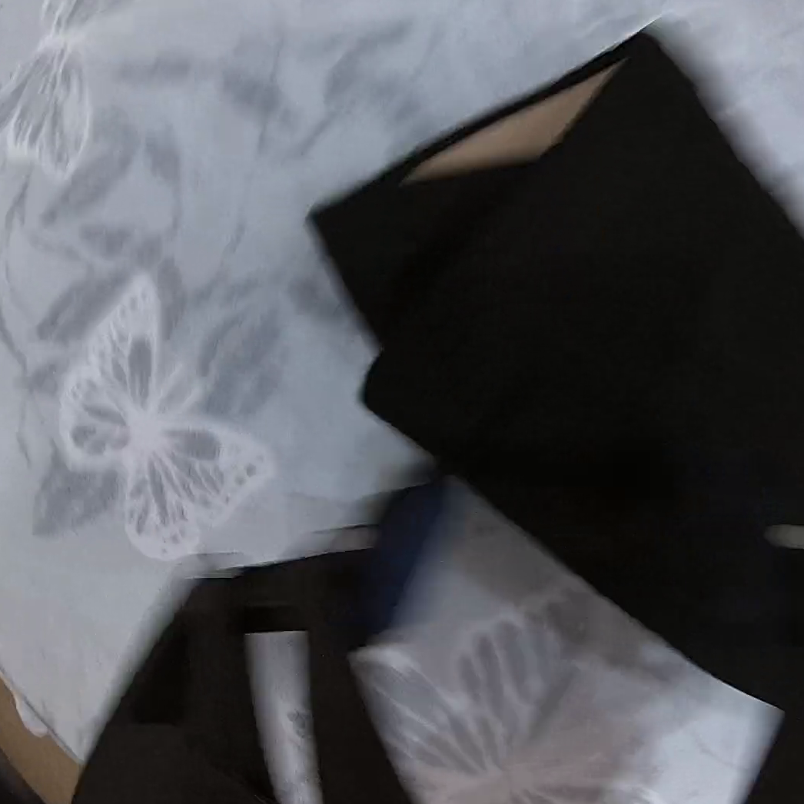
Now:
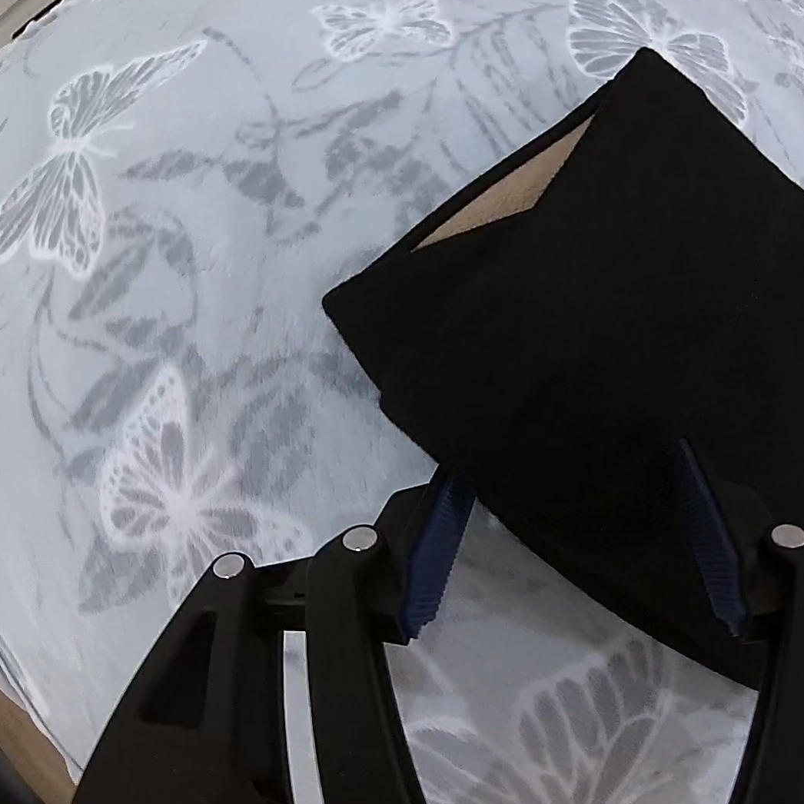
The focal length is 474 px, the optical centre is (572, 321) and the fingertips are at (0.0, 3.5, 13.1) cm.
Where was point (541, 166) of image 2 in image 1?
[542, 117]
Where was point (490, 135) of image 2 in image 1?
[492, 80]
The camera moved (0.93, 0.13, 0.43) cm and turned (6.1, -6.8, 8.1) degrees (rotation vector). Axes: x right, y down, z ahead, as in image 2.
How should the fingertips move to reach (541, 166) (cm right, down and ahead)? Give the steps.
Match in image 1: (542, 117)
Lens distortion: too large to triangulate
Estimated depth ≈ 15.9 cm
Right of the camera ≈ -1.1 cm
Down from the camera ≈ -5.4 cm
From the fingertips = (right, down, depth) - fingertips = (-1.1, -5.4, 15.9) - (0.0, 3.5, 13.1) = (-1.1, -8.9, 2.8) cm
Between the fingers? no
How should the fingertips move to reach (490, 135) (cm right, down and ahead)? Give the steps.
Match in image 1: (492, 80)
Lens distortion: too large to triangulate
Estimated depth ≈ 17.3 cm
Right of the camera ≈ -3.2 cm
Down from the camera ≈ -7.3 cm
From the fingertips = (right, down, depth) - fingertips = (-3.2, -7.3, 17.3) - (0.0, 3.5, 13.1) = (-3.2, -10.8, 4.2) cm
Between the fingers? no
